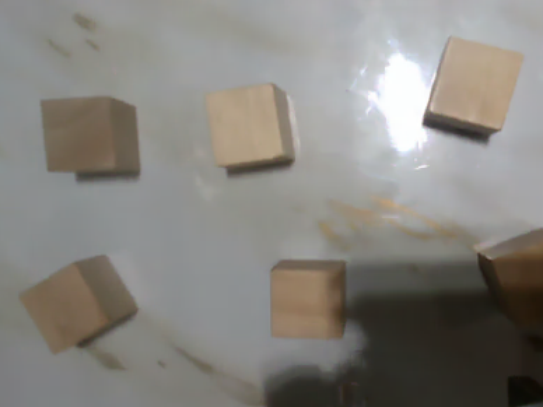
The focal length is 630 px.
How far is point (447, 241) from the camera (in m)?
0.284
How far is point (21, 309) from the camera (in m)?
0.304
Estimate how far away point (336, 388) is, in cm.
29.4
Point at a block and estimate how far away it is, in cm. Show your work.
Position in the image: (80, 301)
Opposite edges: (59, 270), (97, 334)
Apparent size = sqrt((97 - 59)^2 + (334 - 270)^2) = 74 px
True size ≈ 3.1 cm
Distance = focal length * true size / apparent size = 630 * 3.1 / 74 = 26.4 cm
